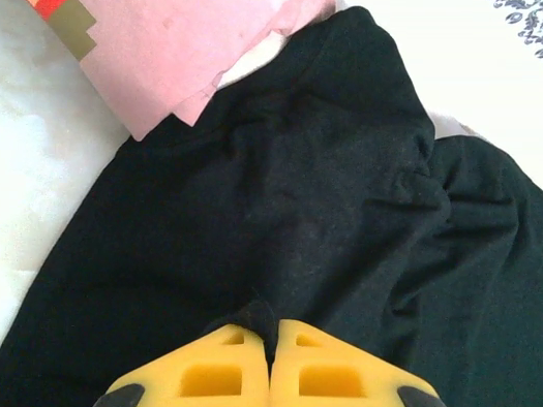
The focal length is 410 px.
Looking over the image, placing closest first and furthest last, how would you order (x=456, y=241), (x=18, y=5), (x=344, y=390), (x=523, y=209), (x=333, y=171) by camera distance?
1. (x=344, y=390)
2. (x=18, y=5)
3. (x=333, y=171)
4. (x=456, y=241)
5. (x=523, y=209)

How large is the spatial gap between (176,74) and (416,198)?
0.179 m

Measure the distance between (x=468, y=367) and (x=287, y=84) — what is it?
0.273 meters

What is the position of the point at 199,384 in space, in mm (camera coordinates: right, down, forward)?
(-13, 33, 74)

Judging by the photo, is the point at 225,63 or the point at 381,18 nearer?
the point at 225,63

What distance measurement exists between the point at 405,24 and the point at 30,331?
37.4 cm

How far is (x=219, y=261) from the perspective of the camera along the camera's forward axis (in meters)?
0.230

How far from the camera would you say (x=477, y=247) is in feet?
1.088

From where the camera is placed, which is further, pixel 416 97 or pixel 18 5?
pixel 416 97

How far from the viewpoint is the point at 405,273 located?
12.44 inches

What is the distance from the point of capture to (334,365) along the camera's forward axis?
0.073 meters

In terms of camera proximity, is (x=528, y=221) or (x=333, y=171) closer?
(x=333, y=171)

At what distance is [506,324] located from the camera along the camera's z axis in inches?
14.98

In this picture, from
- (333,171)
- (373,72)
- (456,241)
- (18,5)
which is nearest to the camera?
(18,5)

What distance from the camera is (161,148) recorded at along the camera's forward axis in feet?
0.745

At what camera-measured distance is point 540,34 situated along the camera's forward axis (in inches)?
16.14

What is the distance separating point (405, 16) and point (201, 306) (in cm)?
31.9

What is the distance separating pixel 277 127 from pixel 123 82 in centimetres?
9.3

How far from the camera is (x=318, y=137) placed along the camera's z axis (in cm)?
24.9

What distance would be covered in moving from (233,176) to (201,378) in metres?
0.170

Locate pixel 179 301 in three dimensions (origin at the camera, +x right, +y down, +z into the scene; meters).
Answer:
(-0.049, 0.052, 0.216)

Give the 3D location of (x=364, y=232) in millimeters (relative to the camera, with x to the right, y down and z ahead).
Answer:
(62, 20, 273)

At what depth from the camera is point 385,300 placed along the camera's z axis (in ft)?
0.912
